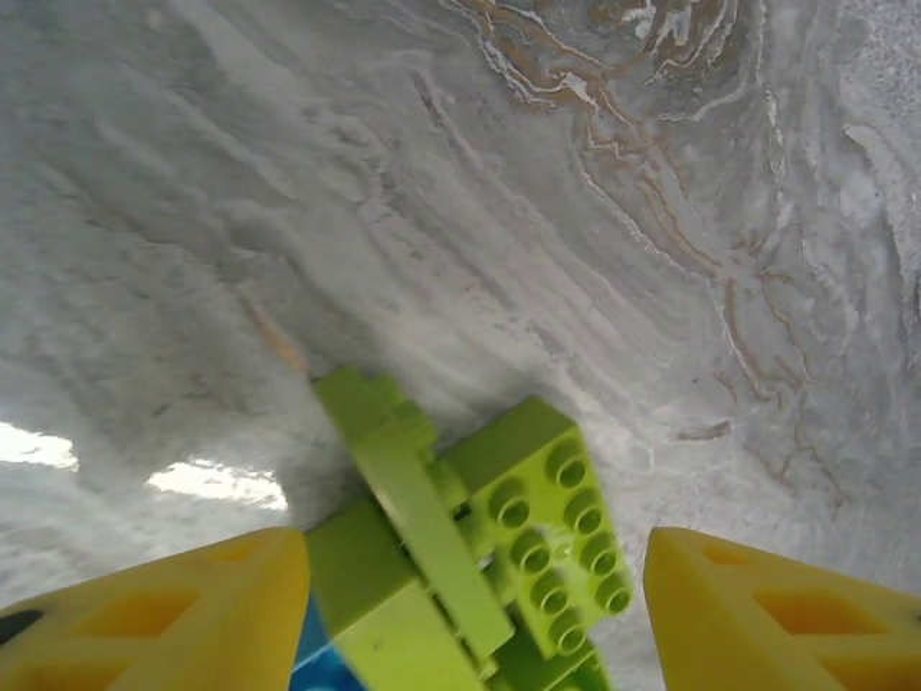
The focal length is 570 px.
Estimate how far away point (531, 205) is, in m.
0.13
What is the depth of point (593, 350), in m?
0.15
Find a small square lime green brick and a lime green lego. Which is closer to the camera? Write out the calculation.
Small square lime green brick: pixel (538, 517), depth: about 13.4 cm
Lime green lego: pixel (389, 435), depth: about 9.6 cm
Depths: 9.6 < 13.4
Answer: lime green lego
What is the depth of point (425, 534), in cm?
10.5
